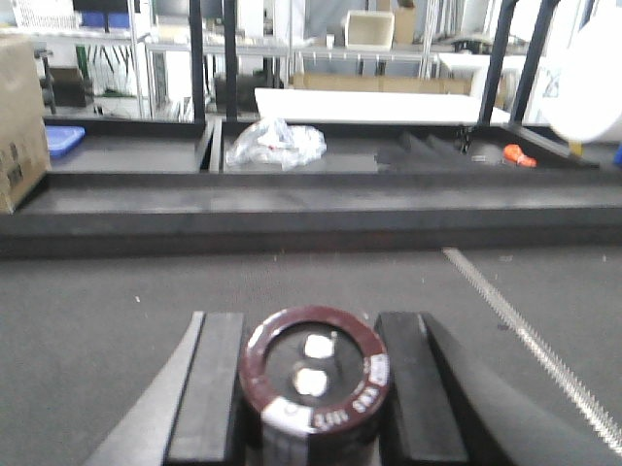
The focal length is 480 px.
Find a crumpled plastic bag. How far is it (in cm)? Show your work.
Location: (277, 145)
Endpoints: (234, 141), (326, 145)
Span in the image = sqrt((326 - 234)^2 + (145 - 141)^2) = 92 px
Real span ≈ 28.7 cm
Distance = focal length * real span / span in the image = 480 * 28.7 / 92 = 149.7 cm
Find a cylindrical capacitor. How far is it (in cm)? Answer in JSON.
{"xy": [313, 373], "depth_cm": 9.6}
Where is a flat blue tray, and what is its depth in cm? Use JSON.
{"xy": [61, 141], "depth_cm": 140.6}
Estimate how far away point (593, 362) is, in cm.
57.7
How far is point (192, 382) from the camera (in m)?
0.092
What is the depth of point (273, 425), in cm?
8.7
